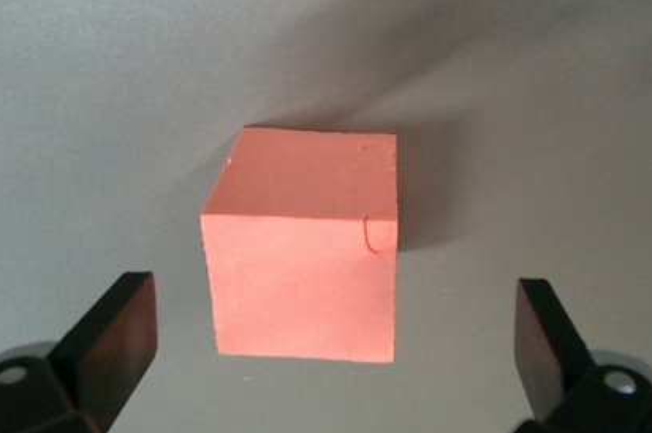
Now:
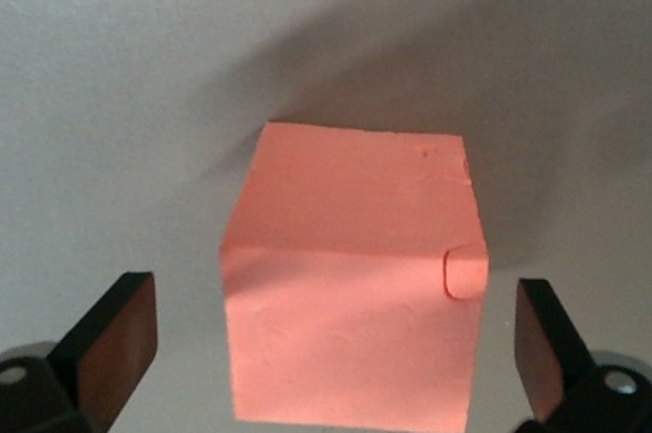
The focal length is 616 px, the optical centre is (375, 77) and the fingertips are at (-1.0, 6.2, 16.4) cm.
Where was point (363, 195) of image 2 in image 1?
[311, 178]
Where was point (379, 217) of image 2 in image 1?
[321, 193]
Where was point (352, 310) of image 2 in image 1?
[301, 262]
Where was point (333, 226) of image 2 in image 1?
[286, 200]
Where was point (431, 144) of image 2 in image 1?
[370, 141]
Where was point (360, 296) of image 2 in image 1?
[306, 251]
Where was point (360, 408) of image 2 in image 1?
[312, 341]
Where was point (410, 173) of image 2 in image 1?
[350, 162]
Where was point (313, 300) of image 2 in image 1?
[272, 255]
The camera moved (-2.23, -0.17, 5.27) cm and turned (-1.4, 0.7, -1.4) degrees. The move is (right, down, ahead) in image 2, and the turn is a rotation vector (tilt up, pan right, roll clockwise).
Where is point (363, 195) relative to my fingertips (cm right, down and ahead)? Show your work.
In image 1: (311, 178)
Lens distortion: small
Corrected for the turn = (311, 178) rotated by (1.4, -0.7, 1.4) degrees = (301, 161)
Disparity in x = 301 - 363 = -62 px
Pixels from centre = 301 - 375 = -74 px
Depth = (focal length * move right - pixels from centre * move ahead) / disparity = (616 * (-2.23) - (-74) * 5.27) / (-62) = (-1373.68 - (-389.98)) / (-62) = -983.7 / (-62) = 15.9 cm
Right of the camera = (x - centre x) * depth / focal length = (363 - 375) * 15.9 / 616 = -0.3 cm
Down from the camera = (y - centre y) * depth / focal length = (195 - 77) * 15.9 / 616 = 3.0 cm
Offset = (right, down, depth) - fingertips = (-0.3, 3.0, 15.9) - (-1.0, 6.2, 16.4) = (0.7, -3.2, -0.5) cm
Between the fingers? no
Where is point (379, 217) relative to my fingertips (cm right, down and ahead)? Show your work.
In image 1: (321, 193)
Lens distortion: small
Corrected for the turn = (321, 193) rotated by (1.4, -0.7, 1.4) degrees = (311, 176)
Disparity in x = 311 - 379 = -68 px
Pixels from centre = 311 - 375 = -64 px
Depth = (focal length * move right - pixels from centre * move ahead) / disparity = (616 * (-2.23) - (-64) * 5.27) / (-68) = (-1373.68 - (-337.28)) / (-68) = -1036.4 / (-68) = 15.2 cm
Right of the camera = (x - centre x) * depth / focal length = (379 - 375) * 15.2 / 616 = 0.1 cm
Down from the camera = (y - centre y) * depth / focal length = (217 - 77) * 15.2 / 616 = 3.5 cm
Offset = (right, down, depth) - fingertips = (0.1, 3.5, 15.2) - (-1.0, 6.2, 16.4) = (1.1, -2.7, -1.2) cm
Between the fingers? no
